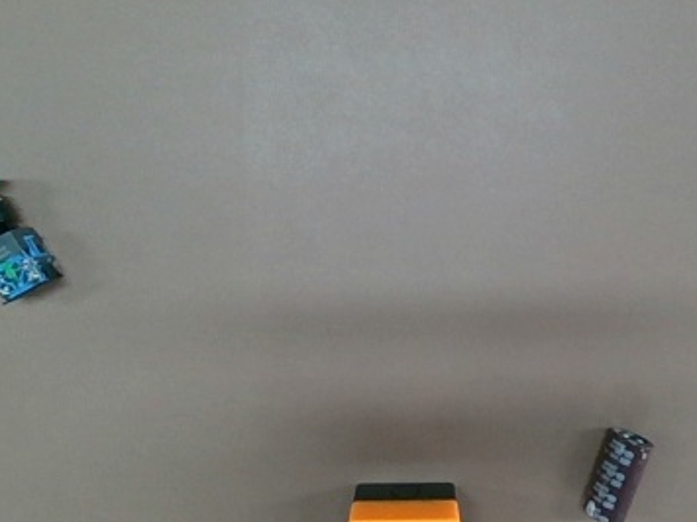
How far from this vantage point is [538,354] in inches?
20.29

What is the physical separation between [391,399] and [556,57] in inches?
10.06

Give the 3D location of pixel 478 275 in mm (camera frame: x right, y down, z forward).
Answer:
(89, 10, 513)

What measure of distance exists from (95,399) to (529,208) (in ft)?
1.08

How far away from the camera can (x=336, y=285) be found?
522 millimetres

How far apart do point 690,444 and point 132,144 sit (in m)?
0.44

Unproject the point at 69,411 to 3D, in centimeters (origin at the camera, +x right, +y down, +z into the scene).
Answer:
(-19.4, 10.6, 54.9)

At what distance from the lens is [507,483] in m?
0.53

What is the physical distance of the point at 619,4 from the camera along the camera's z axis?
0.49 meters

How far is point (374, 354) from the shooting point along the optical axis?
1.724 ft

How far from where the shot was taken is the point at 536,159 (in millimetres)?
501

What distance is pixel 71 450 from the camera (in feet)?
1.81

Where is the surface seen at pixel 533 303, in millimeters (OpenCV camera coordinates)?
(127, 29, 512)

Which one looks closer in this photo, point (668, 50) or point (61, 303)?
point (668, 50)

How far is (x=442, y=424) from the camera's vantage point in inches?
20.75

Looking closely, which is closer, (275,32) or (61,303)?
(275,32)

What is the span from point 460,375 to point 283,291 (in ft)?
0.44

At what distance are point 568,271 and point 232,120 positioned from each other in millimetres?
246

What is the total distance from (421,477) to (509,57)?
0.968ft

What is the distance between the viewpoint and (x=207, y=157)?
52.1 centimetres
